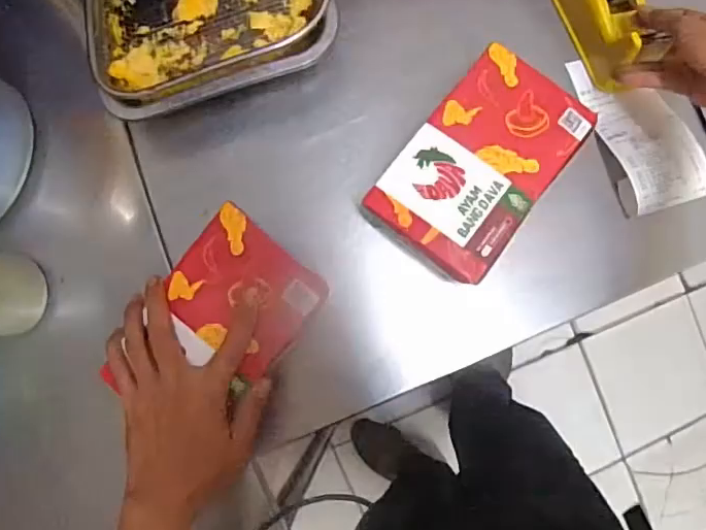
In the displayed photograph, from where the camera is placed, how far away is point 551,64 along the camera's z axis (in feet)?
1.981

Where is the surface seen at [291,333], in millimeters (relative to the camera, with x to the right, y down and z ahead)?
(-48, 52, 490)

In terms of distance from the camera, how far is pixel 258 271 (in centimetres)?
49.0

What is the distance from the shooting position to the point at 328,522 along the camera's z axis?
1.403 m

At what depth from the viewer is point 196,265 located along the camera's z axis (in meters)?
0.494

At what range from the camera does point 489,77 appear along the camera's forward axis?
1.628ft

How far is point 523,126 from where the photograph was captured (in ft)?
1.584

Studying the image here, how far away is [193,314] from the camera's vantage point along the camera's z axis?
48.7cm

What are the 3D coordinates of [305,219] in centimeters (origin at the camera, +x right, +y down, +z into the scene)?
(-4.4, -4.1, 58.0)

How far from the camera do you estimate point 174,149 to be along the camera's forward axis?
585mm

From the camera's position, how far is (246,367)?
482 millimetres
